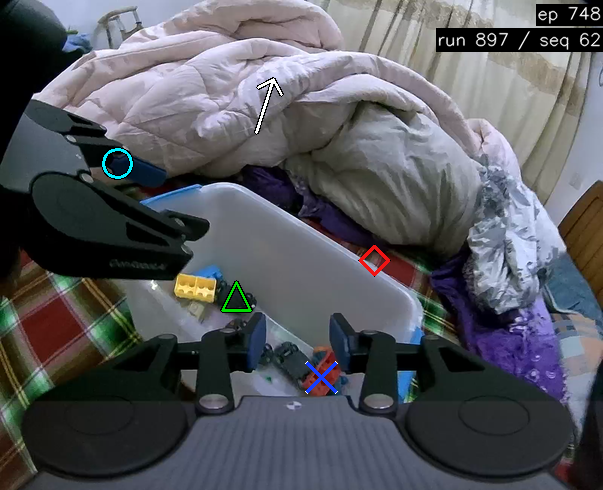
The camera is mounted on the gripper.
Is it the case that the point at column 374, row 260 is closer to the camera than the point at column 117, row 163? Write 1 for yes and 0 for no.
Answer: 0
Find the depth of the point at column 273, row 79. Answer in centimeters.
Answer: ~44.0 cm
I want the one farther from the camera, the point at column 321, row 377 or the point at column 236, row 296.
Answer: the point at column 236, row 296
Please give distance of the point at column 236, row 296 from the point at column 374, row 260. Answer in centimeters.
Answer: ~29.6 cm
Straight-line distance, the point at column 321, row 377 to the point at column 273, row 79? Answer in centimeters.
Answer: ~48.2 cm
